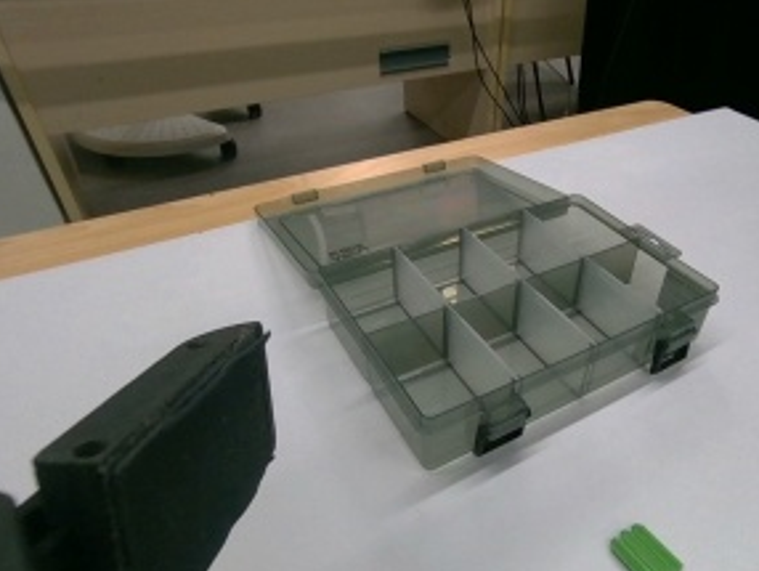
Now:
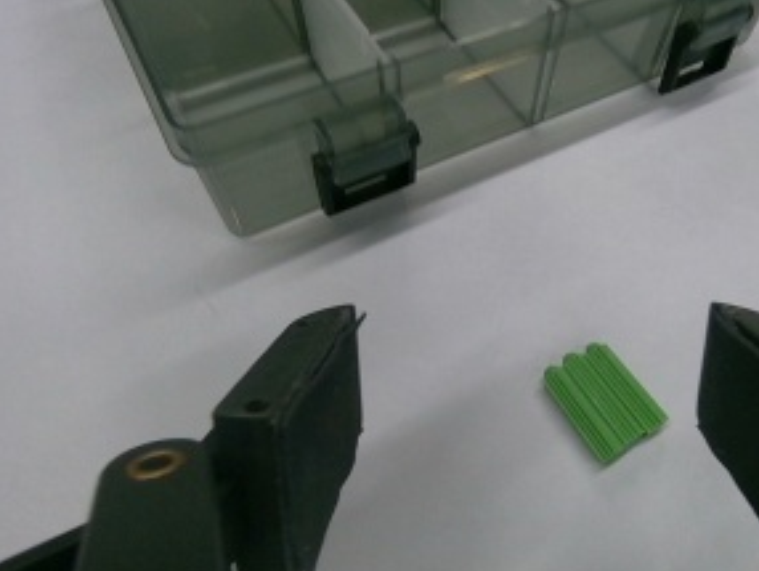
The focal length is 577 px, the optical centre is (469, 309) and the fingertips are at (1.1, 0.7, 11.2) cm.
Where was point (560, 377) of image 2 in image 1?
[620, 544]
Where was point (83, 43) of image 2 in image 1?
[314, 354]
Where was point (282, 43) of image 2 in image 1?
[430, 354]
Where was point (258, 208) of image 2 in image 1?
[443, 454]
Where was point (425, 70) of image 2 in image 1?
[534, 381]
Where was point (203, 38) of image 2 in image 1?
[397, 356]
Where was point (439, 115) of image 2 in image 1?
[531, 397]
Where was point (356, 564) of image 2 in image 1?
out of view
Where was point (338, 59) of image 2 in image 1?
[474, 368]
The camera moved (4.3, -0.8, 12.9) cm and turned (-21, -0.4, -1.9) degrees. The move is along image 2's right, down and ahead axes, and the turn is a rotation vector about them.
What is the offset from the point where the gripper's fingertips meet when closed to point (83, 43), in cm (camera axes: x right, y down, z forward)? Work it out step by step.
In image 1: (314, 354)
Lens distortion: small
With the camera's turn undone = (314, 354) rotated by (21, 0.4, 1.9) degrees = (314, 132)
Shift in x = 314 - 83 = 231 px
Pixels from centre = 314 - 469 = -155 px
Depth = (focal length × move right - pixels from centre × move ahead) / shift = (577 × 4.3 - (-155) × 12.9) / 231 = (2481.1 - (-1999.5)) / 231 = 4480.6 / 231 = 19.4 cm
Right of the camera ≈ -13.2 cm
Down from the camera ≈ -9.0 cm
Offset = (right, down, depth) - fingertips = (-13.2, -9.0, 19.4) - (1.1, 0.7, 11.2) = (-14.3, -9.7, 8.2) cm
Between the fingers? no
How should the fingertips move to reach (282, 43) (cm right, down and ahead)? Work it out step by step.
In image 1: (430, 354)
Lens distortion: small
With the camera's turn undone = (430, 354) rotated by (21, 0.4, 1.9) degrees = (435, 136)
Shift in x = 435 - 282 = 153 px
Pixels from centre = 435 - 469 = -34 px
Depth = (focal length × move right - pixels from centre × move ahead) / shift = (577 × 4.3 - (-34) × 12.9) / 153 = (2481.1 - (-438.6)) / 153 = 2919.7 / 153 = 19.1 cm
Right of the camera = (x - centre x) × depth / focal length = (282 - 469) × 19.1 / 577 = -6.2 cm
Down from the camera = (y - centre y) × depth / focal length = (43 - 309) × 19.1 / 577 = -8.8 cm
Offset = (right, down, depth) - fingertips = (-6.2, -8.8, 19.1) - (1.1, 0.7, 11.2) = (-7.3, -9.5, 7.9) cm
Between the fingers? no
